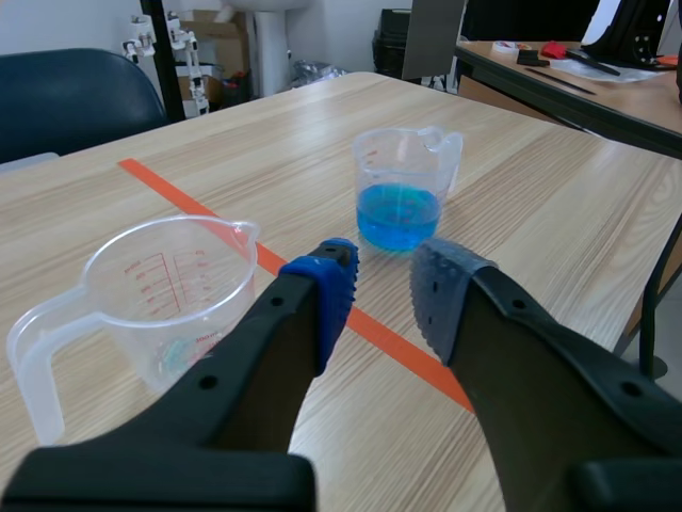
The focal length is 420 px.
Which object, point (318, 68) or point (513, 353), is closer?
point (513, 353)

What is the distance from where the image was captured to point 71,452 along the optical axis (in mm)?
55

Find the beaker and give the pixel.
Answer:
(400,192)

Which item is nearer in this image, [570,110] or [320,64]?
[570,110]

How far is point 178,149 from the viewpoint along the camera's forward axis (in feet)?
1.744

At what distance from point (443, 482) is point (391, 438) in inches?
1.42

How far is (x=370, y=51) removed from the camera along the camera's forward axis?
255.1 centimetres

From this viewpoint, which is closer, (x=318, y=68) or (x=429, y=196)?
(x=429, y=196)

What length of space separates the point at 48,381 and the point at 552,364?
23.3cm

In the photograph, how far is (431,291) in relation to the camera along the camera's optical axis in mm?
137

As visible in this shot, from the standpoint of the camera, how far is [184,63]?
206.2 cm

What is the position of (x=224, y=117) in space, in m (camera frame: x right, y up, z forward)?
(-0.180, 0.218, 0.623)

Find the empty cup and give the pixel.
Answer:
(160, 299)

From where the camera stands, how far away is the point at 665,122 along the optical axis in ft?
2.100

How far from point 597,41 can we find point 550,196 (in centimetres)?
69.3

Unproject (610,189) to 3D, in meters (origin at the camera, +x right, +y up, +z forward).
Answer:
(0.322, 0.090, 0.504)

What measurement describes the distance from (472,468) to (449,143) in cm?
27.2

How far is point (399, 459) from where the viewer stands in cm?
23.5

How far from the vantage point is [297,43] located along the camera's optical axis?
250.3 centimetres
